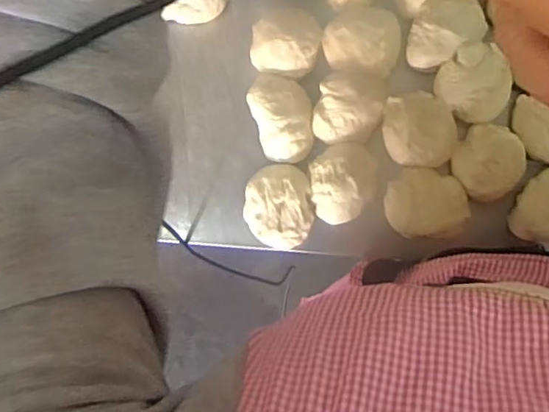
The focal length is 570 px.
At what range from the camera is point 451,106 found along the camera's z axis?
0.531 meters

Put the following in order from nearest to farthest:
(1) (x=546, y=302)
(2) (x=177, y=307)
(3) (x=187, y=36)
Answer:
(1) (x=546, y=302), (3) (x=187, y=36), (2) (x=177, y=307)

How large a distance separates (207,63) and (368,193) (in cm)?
22.3

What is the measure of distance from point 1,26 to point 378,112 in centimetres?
38.8

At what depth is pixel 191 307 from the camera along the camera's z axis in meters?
1.420

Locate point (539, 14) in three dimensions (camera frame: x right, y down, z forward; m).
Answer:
(0.115, -0.083, 0.246)

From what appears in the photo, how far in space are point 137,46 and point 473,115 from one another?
0.376 m

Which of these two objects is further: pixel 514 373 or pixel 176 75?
pixel 176 75

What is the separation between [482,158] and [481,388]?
0.304m

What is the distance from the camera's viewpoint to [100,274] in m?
0.228

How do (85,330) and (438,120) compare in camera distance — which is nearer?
(85,330)

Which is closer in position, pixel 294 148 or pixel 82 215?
pixel 82 215

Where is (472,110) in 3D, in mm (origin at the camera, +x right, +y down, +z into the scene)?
(183, -88, 526)

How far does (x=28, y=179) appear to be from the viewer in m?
0.220

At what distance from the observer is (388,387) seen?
0.252 meters

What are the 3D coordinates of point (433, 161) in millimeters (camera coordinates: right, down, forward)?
(150, -42, 537)

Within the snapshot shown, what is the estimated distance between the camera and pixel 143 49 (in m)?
0.247

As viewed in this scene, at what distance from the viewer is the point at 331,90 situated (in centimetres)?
54.4

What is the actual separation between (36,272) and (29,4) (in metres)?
0.099

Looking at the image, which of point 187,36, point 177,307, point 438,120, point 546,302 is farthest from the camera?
point 177,307

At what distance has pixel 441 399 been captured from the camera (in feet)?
0.820

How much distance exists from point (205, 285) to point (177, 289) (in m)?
0.069

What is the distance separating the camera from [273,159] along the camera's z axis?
22.45 inches
